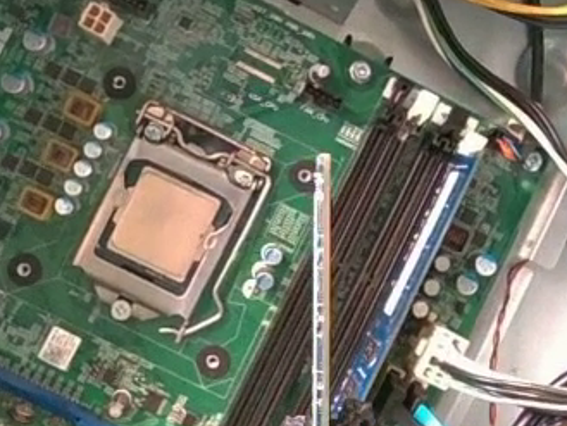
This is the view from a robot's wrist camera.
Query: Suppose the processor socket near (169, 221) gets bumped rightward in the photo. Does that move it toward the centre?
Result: yes
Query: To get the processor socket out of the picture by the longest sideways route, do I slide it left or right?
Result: right
